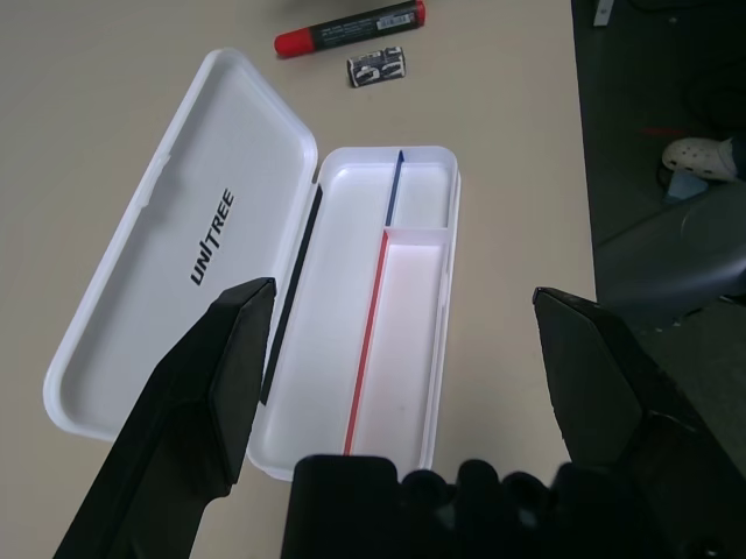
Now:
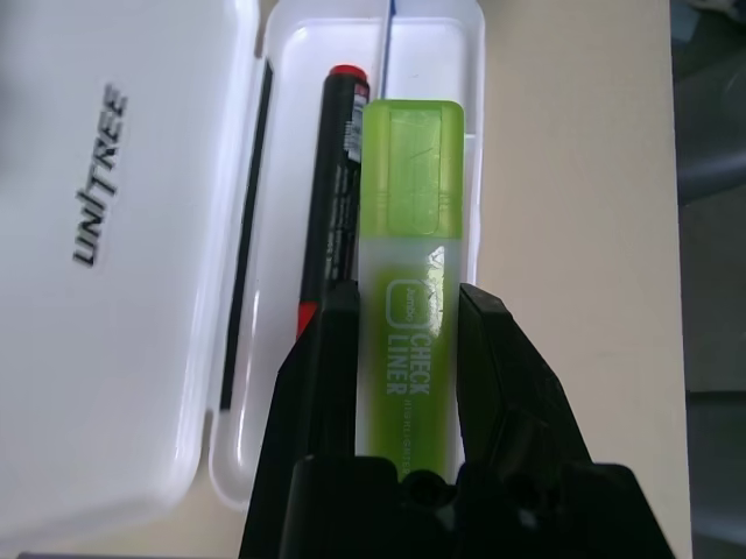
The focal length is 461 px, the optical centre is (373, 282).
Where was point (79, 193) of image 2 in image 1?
[201, 242]
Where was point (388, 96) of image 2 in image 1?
[394, 211]
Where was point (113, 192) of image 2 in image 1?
[217, 246]
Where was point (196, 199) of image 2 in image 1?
[264, 262]
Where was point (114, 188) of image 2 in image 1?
[218, 243]
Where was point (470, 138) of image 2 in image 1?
[445, 229]
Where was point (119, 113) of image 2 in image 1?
[229, 204]
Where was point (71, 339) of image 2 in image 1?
[179, 324]
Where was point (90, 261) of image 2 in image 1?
[199, 282]
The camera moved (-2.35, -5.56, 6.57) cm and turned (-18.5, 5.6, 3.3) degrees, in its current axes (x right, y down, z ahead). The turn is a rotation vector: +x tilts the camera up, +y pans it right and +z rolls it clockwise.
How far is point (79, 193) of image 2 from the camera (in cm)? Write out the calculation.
Same point in image 1: (201, 242)
Lens distortion: small
Without the rotation = (201, 242) rotated by (18.5, -5.6, -3.3) degrees = (123, 89)
Shift in y = 89 - 193 = -104 px
Pixels from centre = 89 - 282 = -193 px
Depth = (focal length * move down - pixels from centre * move ahead) / shift = (461 * (-5.56) - (-193) * 6.57) / (-104) = (-2563.16 - (-1268.01)) / (-104) = -1295.15 / (-104) = 12.5 cm
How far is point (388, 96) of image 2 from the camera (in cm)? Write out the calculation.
Same point in image 1: (394, 211)
Lens distortion: small
Without the rotation = (394, 211) rotated by (18.5, -5.6, -3.3) degrees = (339, 44)
Shift in y = 44 - 96 = -52 px
Pixels from centre = 44 - 282 = -238 px
Depth = (focal length * move down - pixels from centre * move ahead) / shift = (461 * (-5.56) - (-238) * 6.57) / (-52) = (-2563.16 - (-1563.66)) / (-52) = -999.5 / (-52) = 19.2 cm
